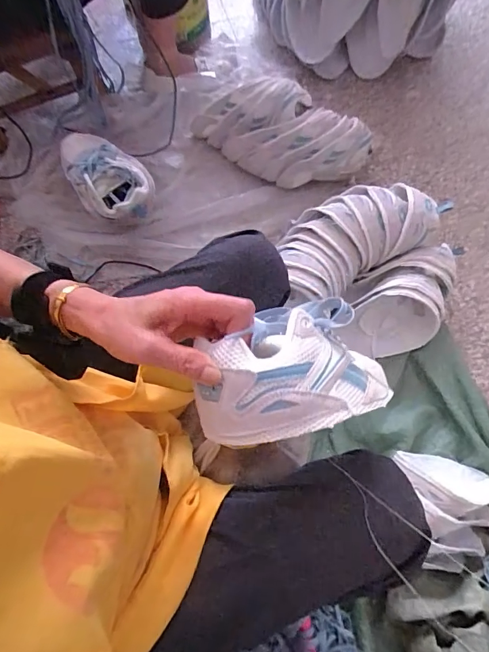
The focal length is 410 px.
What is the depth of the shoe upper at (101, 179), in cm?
83.2
